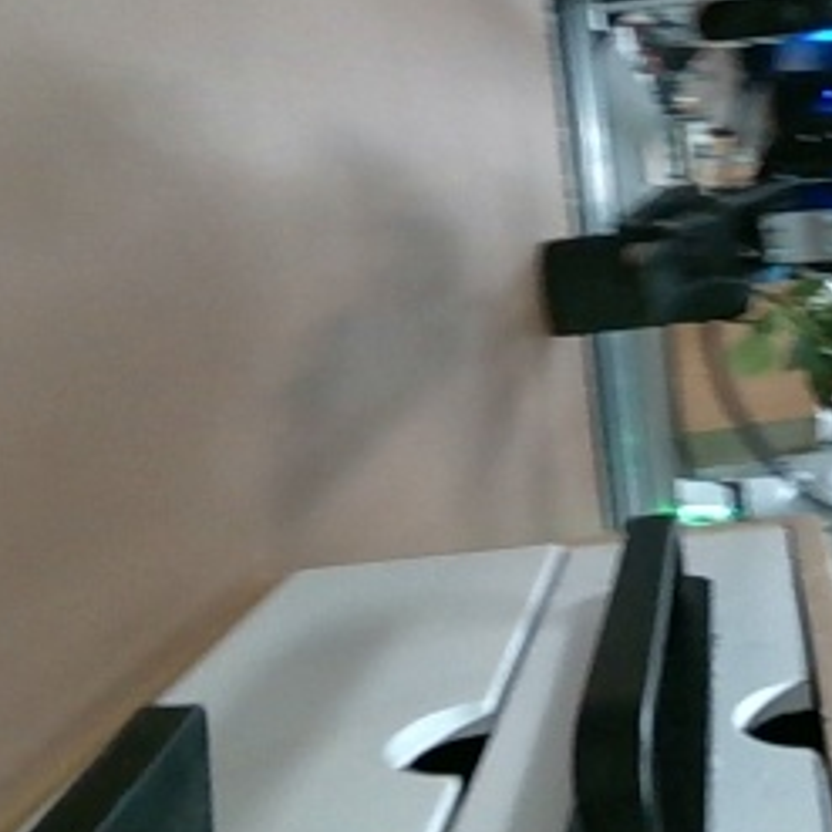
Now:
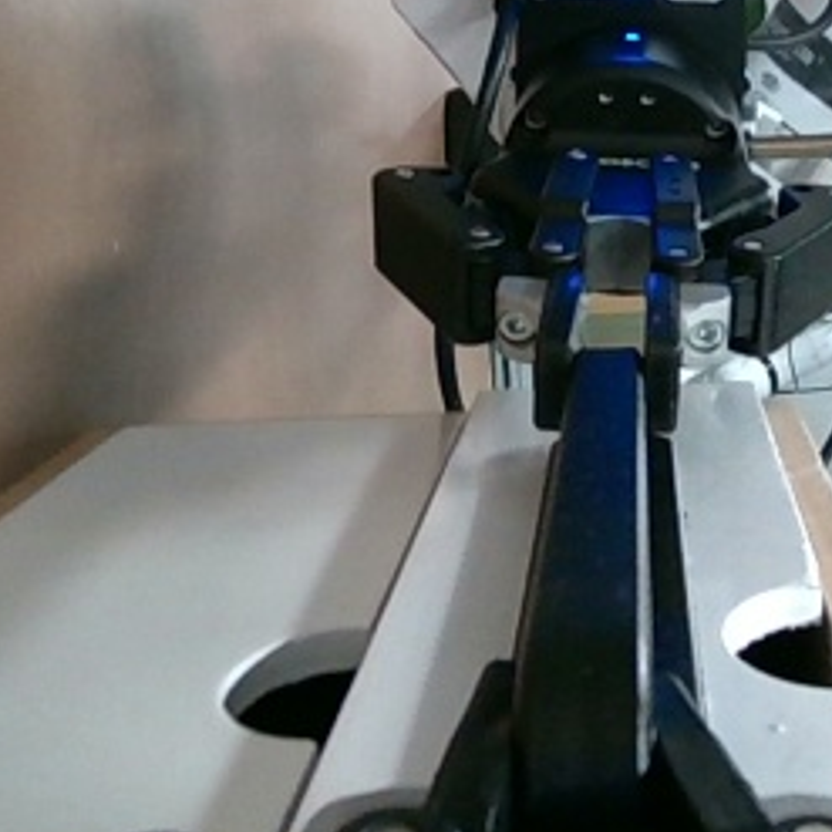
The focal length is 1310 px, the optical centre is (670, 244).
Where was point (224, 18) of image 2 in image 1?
[351, 224]
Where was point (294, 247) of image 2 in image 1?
[419, 404]
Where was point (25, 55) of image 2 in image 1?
[215, 287]
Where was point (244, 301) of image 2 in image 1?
[381, 455]
